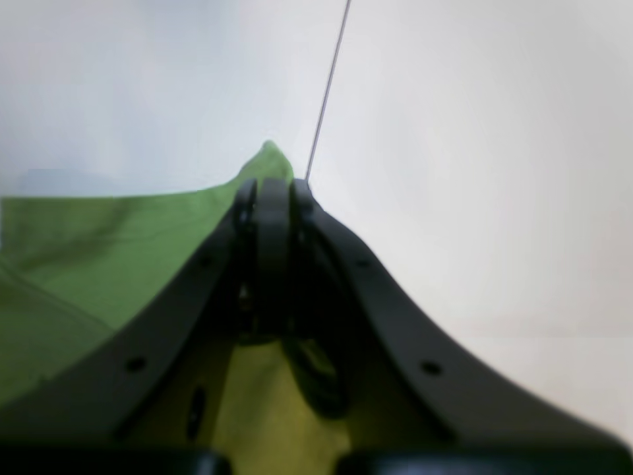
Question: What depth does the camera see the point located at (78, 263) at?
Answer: 14.9 centimetres

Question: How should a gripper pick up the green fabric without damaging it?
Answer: Pinch a raised fold gently and lift slowly so that the material doesn't snag or stretch.

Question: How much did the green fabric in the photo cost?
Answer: The photo can't show what the fabric cost.

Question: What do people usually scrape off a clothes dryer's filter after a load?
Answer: Lint

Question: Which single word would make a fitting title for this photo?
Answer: Textile

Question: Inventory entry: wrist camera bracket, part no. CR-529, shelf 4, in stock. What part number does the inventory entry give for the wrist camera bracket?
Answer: CR-529

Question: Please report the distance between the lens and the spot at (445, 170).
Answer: 17.7 centimetres

